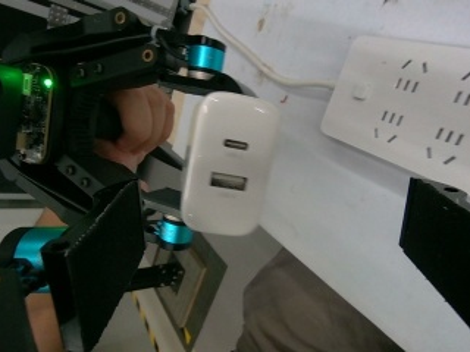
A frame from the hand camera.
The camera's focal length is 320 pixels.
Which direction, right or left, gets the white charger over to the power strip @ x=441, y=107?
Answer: right
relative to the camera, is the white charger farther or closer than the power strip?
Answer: closer
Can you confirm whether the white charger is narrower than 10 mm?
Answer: No
